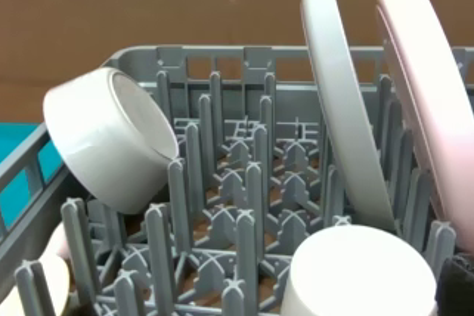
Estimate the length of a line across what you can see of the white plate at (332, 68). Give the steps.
Physical size ≈ 2.1 cm
Edges: (322, 111), (360, 100)
Apparent size = sqrt((360 - 322)^2 + (111 - 100)^2) = 40 px
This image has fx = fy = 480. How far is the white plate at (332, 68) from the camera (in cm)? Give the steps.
Distance from the camera = focal length * physical size / apparent size = 480 * 2.1 / 40 = 25.2 cm
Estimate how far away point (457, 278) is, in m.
0.089
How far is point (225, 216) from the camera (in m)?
0.363
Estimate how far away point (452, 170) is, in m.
0.239
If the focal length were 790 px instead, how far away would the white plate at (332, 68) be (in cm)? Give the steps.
Distance from the camera = focal length * physical size / apparent size = 790 * 2.1 / 40 = 41.5 cm
